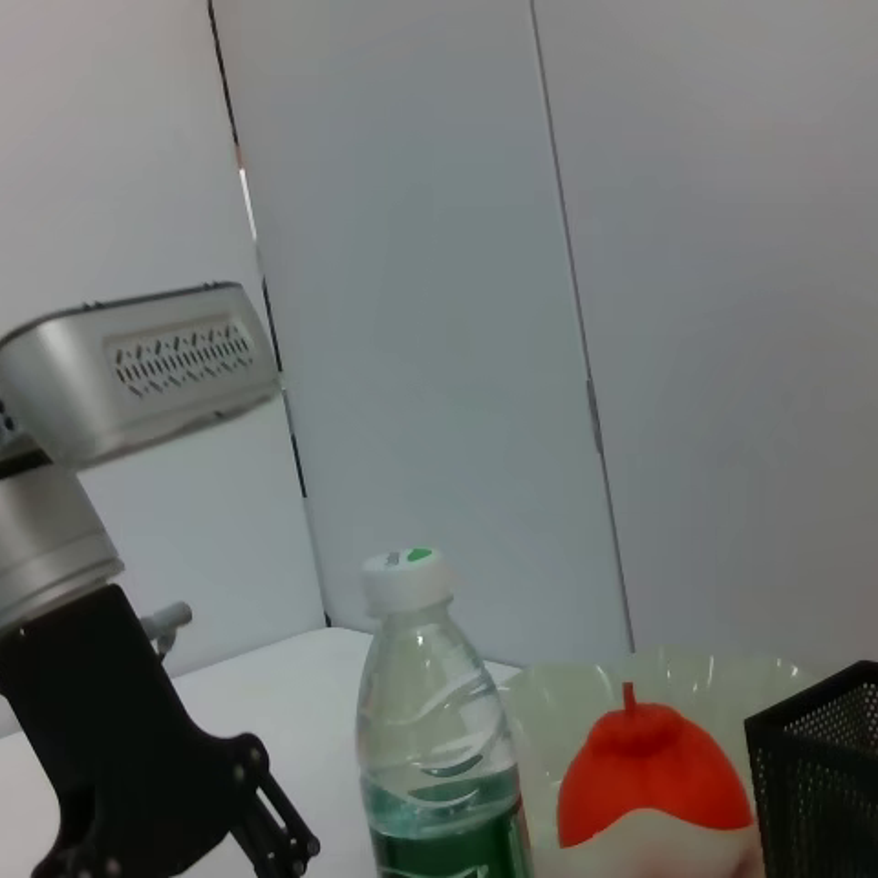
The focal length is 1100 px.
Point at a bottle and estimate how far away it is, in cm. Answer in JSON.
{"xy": [439, 778], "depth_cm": 39.7}
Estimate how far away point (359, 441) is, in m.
0.935
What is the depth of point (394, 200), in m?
0.823
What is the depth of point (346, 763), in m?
0.698
